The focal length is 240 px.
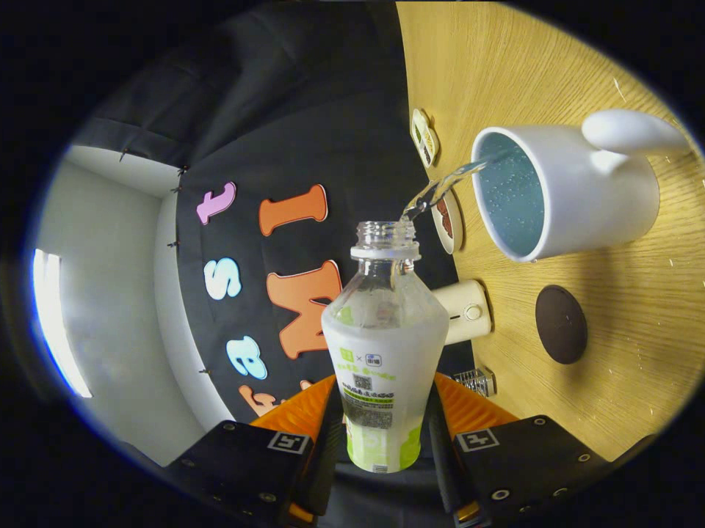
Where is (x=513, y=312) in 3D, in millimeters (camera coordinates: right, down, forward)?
(257, 89, 317)

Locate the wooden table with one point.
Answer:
[642, 352]

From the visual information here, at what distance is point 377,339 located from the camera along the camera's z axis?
3.31 inches

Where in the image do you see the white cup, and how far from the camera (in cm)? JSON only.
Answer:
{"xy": [569, 191], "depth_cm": 6.3}

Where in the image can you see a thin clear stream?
(438,188)

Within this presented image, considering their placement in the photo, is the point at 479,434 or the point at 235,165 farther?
the point at 235,165

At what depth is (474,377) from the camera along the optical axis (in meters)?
0.435

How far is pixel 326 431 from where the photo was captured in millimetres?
80

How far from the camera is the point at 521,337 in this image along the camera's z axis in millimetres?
290

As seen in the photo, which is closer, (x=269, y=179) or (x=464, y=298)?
(x=464, y=298)

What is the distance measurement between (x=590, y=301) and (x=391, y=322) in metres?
0.200

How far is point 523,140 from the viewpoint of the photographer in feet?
0.228

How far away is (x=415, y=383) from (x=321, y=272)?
713mm

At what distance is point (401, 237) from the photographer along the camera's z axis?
98 millimetres

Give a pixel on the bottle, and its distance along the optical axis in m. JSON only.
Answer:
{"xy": [384, 345], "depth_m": 0.084}

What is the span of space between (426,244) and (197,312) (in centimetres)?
112.3

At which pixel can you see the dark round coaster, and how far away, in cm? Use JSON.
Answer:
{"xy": [561, 324], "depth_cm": 18.2}

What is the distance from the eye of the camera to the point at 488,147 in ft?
0.348

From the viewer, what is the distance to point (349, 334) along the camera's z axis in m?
0.088

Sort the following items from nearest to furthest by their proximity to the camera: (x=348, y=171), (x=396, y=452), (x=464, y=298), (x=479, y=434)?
(x=479, y=434) < (x=396, y=452) < (x=464, y=298) < (x=348, y=171)

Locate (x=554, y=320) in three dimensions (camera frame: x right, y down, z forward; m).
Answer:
(0.229, 0.074, 0.197)

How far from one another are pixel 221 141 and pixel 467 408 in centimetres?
149.9
